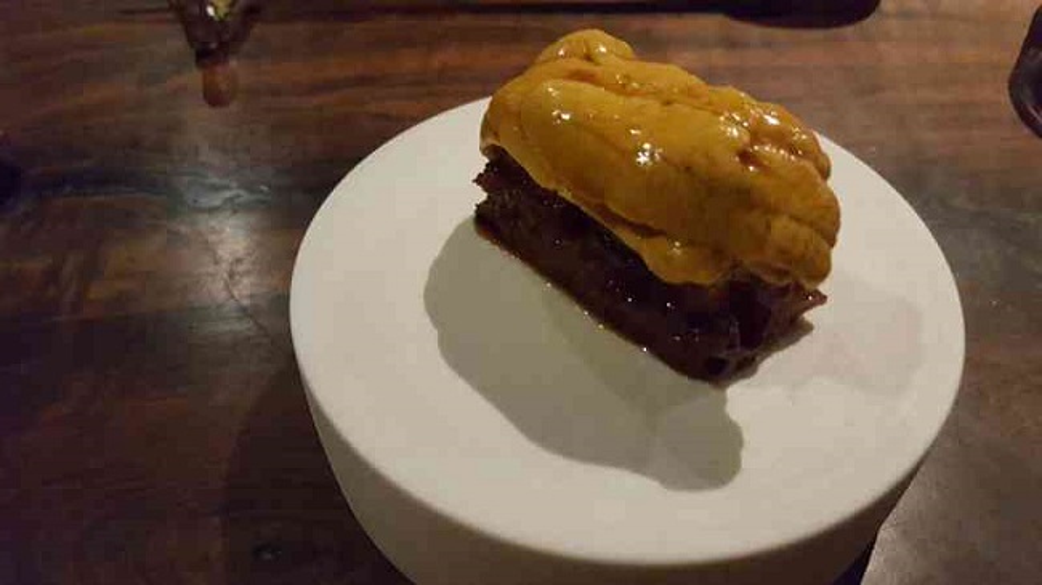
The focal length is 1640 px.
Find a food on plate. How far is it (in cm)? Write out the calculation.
Location: (658, 201)
Edges: (494, 95), (821, 303)
Size in pixels = √((821 - 494)² + (303 - 95)²) = 388 px
Actual size ≈ 6.2 cm
Depth = focal length · actual size / size in pixels = 1640 · 6.2 / 388 = 26.2 cm
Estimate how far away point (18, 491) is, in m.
0.295
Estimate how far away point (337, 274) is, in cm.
28.4
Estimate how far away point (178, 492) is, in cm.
29.6
